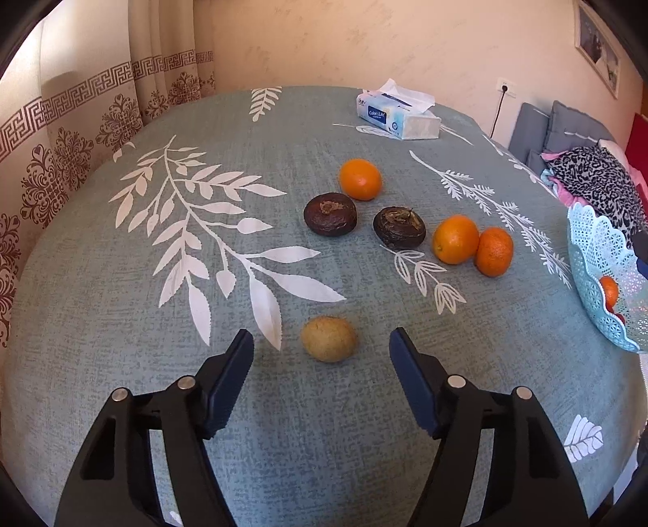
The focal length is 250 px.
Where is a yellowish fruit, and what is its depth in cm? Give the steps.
Position in the image: (329, 339)
Edge pixels: (300, 337), (358, 342)
Apparent size = √((358 - 300)² + (342 - 337)²) = 58 px
Real size ≈ 3.0 cm
Distance from the camera = focal length × real size / apparent size = 250 × 3.0 / 58 = 12.9 cm
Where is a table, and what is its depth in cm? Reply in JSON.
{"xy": [122, 324], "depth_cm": 12.9}
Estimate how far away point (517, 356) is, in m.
0.13
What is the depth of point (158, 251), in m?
0.17
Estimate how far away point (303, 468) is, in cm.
9.1
